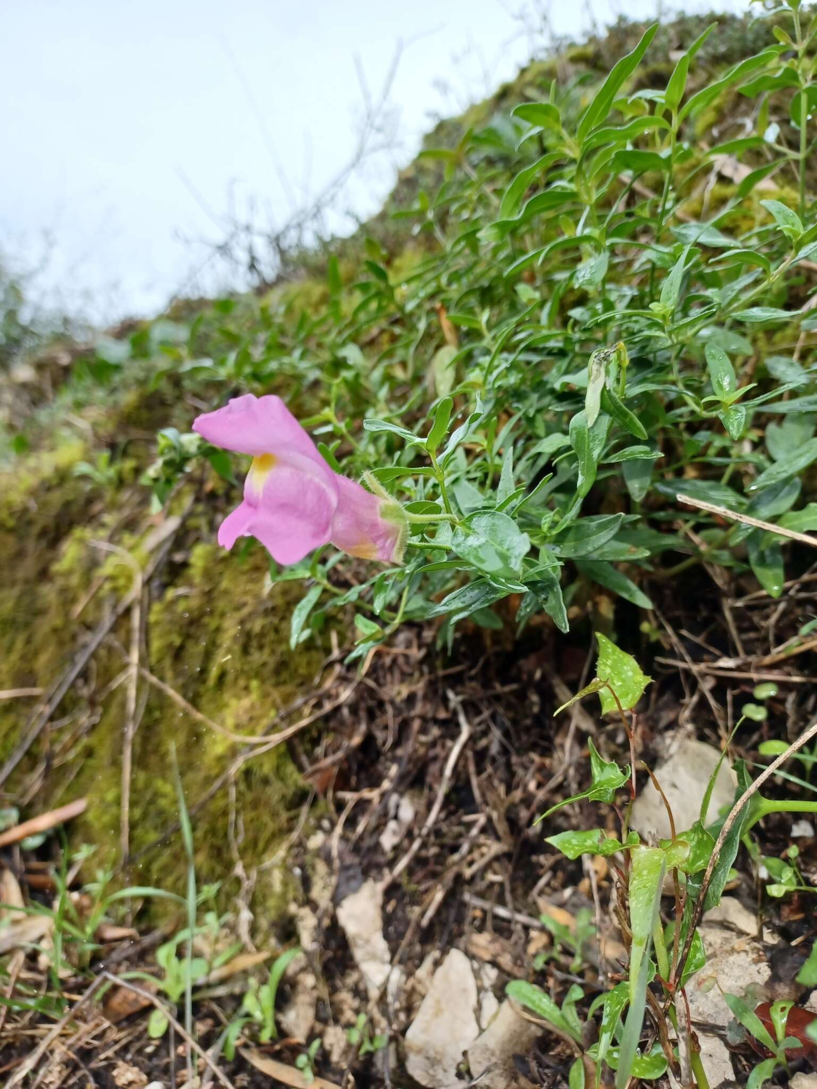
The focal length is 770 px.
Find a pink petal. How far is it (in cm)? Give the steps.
Position in the image: (257, 428)
Edge pixels: (197, 416), (314, 443)
Size in pixels = √((314 − 197)² + (443 − 416)²) = 120 px
True size ≈ 2.0 cm
Depth = focal length × true size / size in pixels = 770 × 2.0 / 120 = 12.8 cm
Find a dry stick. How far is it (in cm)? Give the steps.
Position in the image: (130, 694)
Edge pixels: (125, 857), (130, 554)
Size in pixels = √((130 − 125)² + (857 − 554)²) = 303 px
True size ≈ 10.4 cm
Depth = focal length × true size / size in pixels = 770 × 10.4 / 303 = 26.4 cm
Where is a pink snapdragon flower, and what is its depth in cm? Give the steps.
Position in the image: (298, 489)
Edge pixels: (204, 415), (400, 561)
Size in pixels = √((400 − 204)² + (561 − 415)²) = 244 px
True size ≈ 4.2 cm
Depth = focal length × true size / size in pixels = 770 × 4.2 / 244 = 13.3 cm
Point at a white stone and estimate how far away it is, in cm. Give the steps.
Position in the image: (366, 933)
Edge pixels: (360, 886), (376, 992)
Size in pixels = √((376 − 360)² + (992 − 886)²) = 107 px
True size ≈ 2.8 cm
Depth = focal length × true size / size in pixels = 770 × 2.8 / 107 = 20.1 cm
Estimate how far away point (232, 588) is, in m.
0.265
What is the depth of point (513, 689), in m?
0.209
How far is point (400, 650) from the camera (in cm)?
22.7
